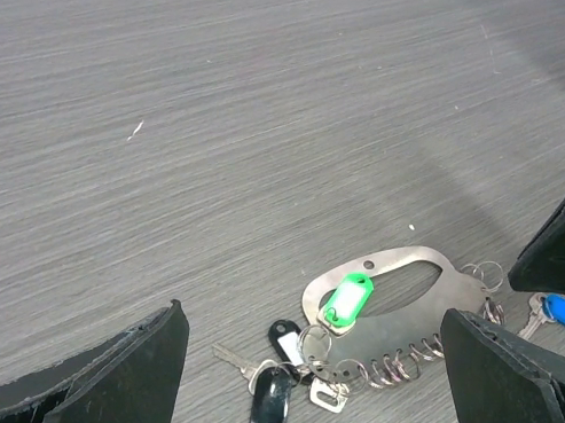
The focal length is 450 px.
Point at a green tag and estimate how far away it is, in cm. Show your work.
Pixel: (347, 299)
Opposite edges: (334, 290), (361, 308)
Size in pixels = sqrt((361 - 334)^2 + (308 - 290)^2) = 32 px
Physical size ≈ 2.2 cm
Distance = focal length * physical size / size in pixels = 450 * 2.2 / 32 = 30.9 cm
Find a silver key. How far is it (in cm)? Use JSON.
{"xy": [539, 316], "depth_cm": 34.4}
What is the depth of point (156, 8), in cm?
45.3
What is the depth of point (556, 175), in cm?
43.4
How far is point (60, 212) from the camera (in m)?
0.316
